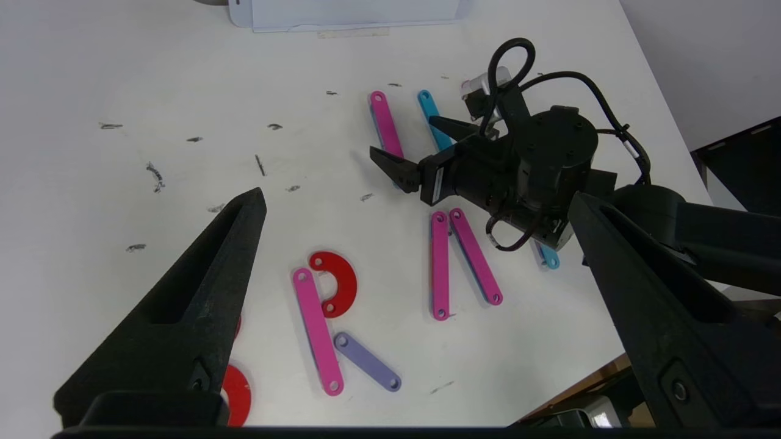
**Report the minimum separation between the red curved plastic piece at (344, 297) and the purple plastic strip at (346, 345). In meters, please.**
0.017

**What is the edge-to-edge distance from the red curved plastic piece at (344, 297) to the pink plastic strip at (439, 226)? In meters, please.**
0.092

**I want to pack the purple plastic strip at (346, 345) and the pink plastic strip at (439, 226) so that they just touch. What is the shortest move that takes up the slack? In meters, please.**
0.076

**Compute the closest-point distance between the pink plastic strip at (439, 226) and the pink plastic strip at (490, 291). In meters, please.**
0.009

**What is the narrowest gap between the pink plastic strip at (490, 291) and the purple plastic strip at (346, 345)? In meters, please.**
0.143

